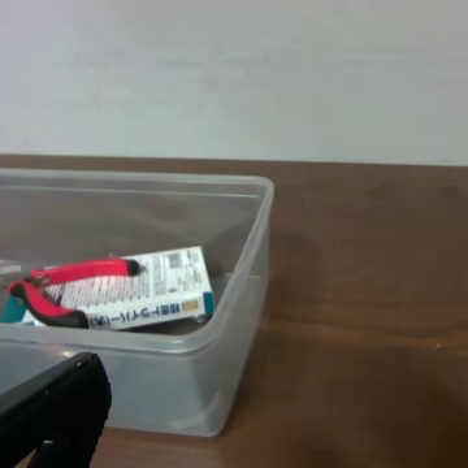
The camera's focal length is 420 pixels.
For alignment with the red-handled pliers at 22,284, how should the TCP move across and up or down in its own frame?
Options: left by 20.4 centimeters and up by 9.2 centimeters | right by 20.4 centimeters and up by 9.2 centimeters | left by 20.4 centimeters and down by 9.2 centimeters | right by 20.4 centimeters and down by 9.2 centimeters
left by 20.4 centimeters and down by 9.2 centimeters
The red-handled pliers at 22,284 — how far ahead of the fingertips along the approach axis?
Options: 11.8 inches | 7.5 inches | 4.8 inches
7.5 inches
